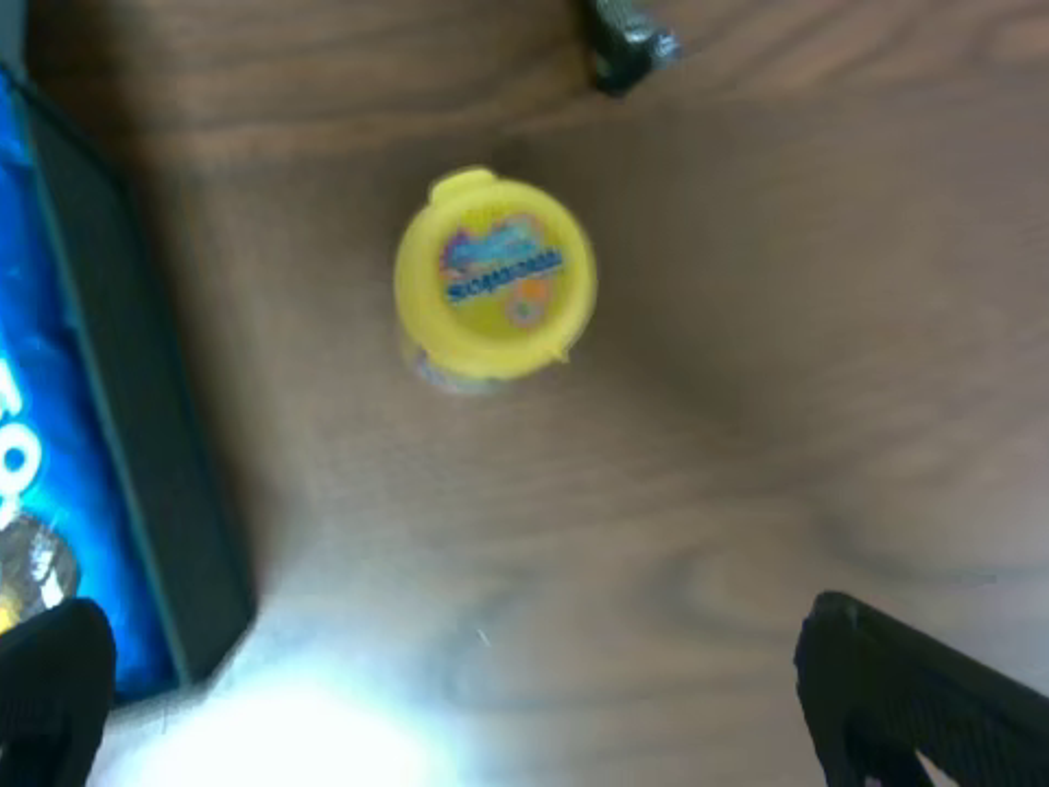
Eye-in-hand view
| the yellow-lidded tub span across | 2.2in. |
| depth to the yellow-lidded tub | 7.6in. |
